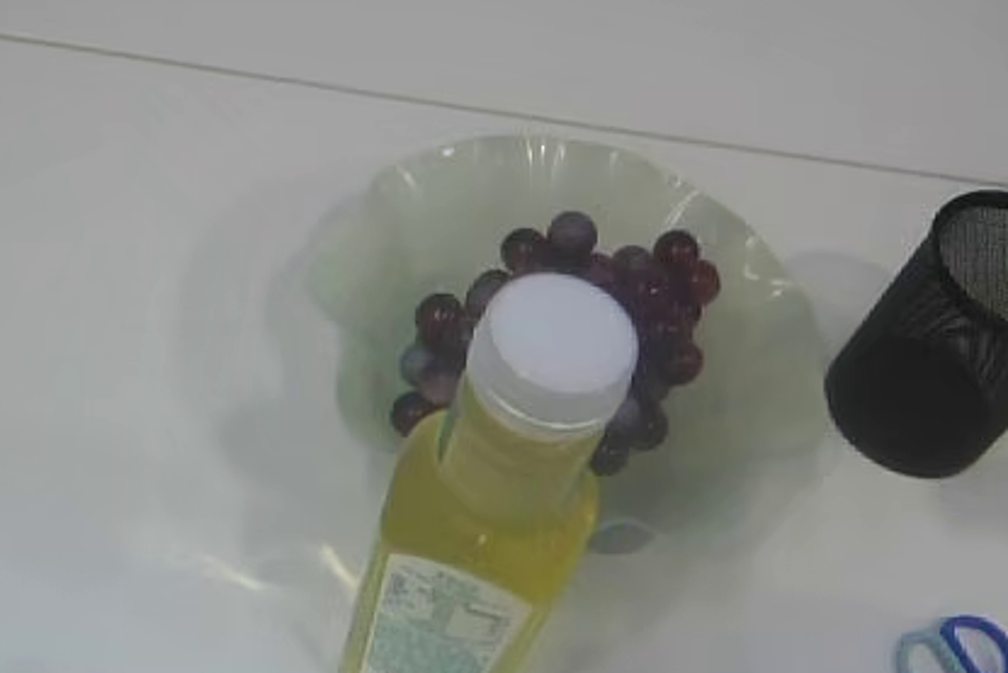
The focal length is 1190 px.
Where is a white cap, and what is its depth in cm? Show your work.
Pixel: (550, 358)
Opposite edges: (518, 428), (589, 284)
Apparent size = sqrt((589 - 518)^2 + (428 - 284)^2) = 161 px
Actual size: about 4.1 cm
Depth = focal length * actual size / apparent size = 1190 * 4.1 / 161 = 30.3 cm
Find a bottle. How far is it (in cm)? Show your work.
Pixel: (491, 496)
Opposite edges: (394, 470), (588, 535)
Apparent size = sqrt((588 - 394)^2 + (535 - 470)^2) = 205 px
Actual size: about 5.9 cm
Depth = focal length * actual size / apparent size = 1190 * 5.9 / 205 = 34.2 cm
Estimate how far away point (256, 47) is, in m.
0.64
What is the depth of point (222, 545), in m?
0.47
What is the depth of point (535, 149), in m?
0.56
